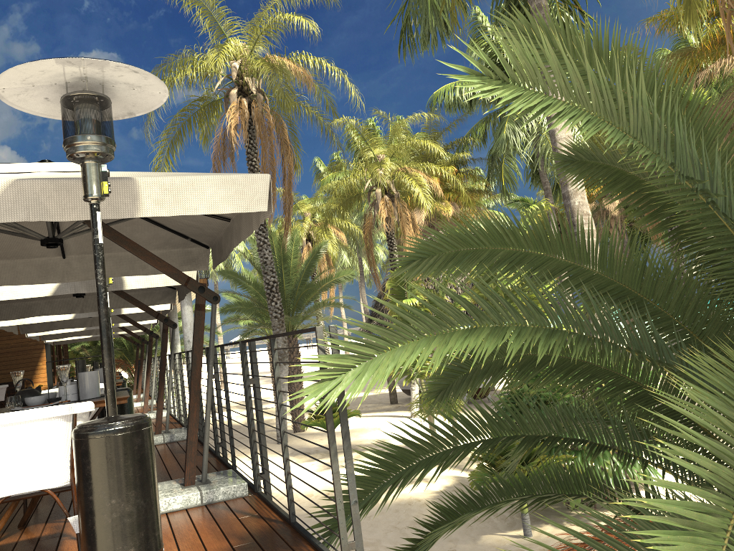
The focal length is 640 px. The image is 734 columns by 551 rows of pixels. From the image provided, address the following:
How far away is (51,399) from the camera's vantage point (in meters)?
3.75

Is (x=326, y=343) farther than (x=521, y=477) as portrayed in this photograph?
Yes

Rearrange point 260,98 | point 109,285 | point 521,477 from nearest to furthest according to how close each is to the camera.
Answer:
point 521,477, point 109,285, point 260,98

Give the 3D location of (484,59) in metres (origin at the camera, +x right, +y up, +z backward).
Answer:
(0.40, 0.69, -2.17)

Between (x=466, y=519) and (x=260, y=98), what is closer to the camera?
(x=466, y=519)

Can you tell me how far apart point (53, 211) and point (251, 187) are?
98cm

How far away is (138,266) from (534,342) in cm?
397

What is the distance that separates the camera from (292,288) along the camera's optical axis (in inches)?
766

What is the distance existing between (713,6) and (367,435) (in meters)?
13.5

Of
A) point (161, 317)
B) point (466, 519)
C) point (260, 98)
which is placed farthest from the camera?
point (260, 98)

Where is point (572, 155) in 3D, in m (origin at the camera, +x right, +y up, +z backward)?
(1.49, 0.78, -4.62)

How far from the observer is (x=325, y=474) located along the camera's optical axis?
41.2 ft

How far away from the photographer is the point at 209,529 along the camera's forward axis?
3.44 metres

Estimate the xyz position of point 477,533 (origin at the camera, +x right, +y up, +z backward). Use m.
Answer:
(1.48, -3.61, -8.49)

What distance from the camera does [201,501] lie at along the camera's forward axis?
13.1 feet

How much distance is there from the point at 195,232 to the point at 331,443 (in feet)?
10.2

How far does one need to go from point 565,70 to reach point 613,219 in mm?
30822

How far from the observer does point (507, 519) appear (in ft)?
29.1

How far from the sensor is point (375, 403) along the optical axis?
2520 cm

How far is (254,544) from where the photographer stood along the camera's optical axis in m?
3.06

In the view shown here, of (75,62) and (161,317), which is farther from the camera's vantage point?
(161,317)

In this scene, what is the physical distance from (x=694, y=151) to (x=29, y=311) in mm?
7961

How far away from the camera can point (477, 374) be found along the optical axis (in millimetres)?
4384
